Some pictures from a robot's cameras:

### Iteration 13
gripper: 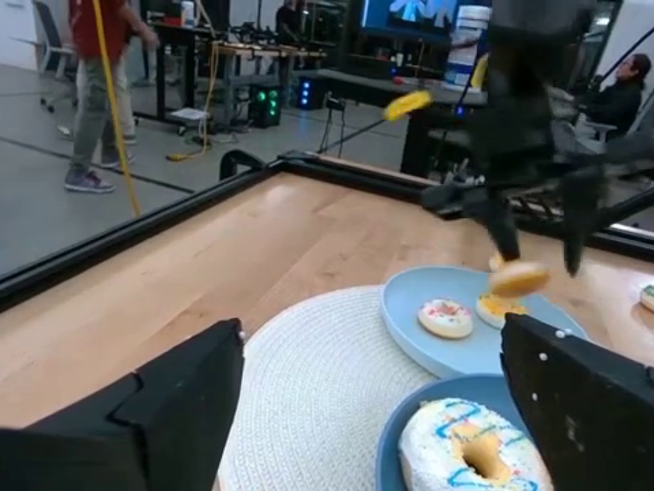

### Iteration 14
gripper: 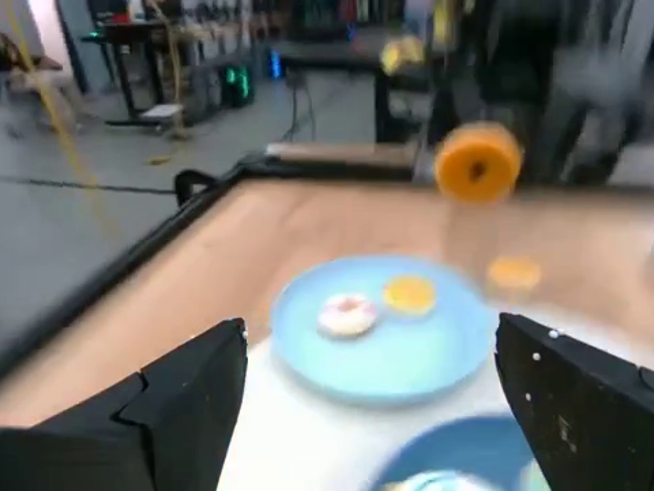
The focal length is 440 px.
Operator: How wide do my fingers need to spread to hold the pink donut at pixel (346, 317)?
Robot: approximately 2.0 in
